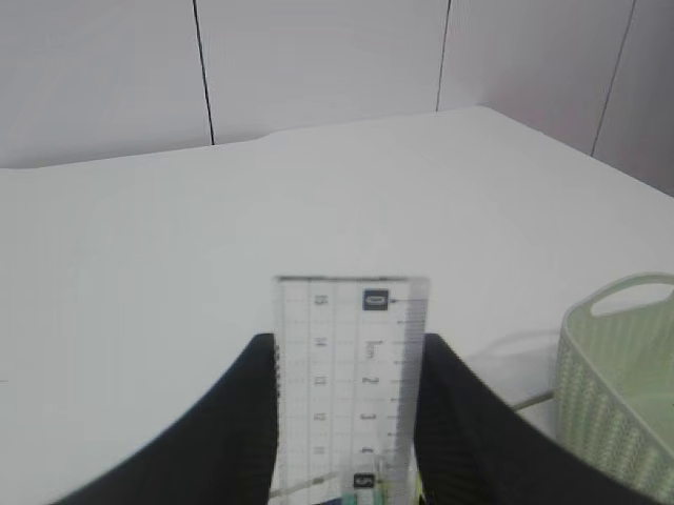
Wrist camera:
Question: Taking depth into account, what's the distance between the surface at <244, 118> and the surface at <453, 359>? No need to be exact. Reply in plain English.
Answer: Estimated: 76cm.

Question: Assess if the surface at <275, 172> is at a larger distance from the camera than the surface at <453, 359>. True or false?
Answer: true

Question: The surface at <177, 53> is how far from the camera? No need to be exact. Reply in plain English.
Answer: 73cm from the camera.

